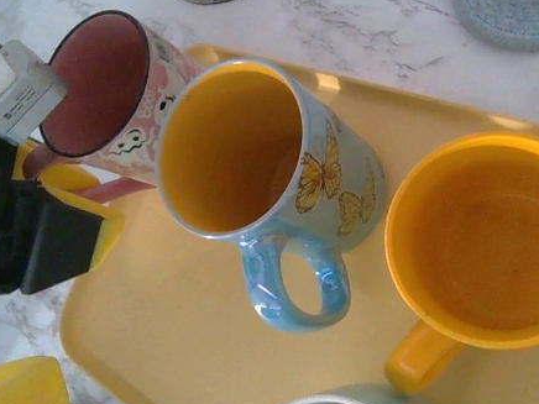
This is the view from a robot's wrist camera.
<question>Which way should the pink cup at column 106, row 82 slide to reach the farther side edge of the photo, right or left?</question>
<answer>right</answer>
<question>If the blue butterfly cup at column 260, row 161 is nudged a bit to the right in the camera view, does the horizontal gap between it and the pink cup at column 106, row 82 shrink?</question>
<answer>no</answer>
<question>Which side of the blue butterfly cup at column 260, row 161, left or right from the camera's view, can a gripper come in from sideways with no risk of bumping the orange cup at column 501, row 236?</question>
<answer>left</answer>
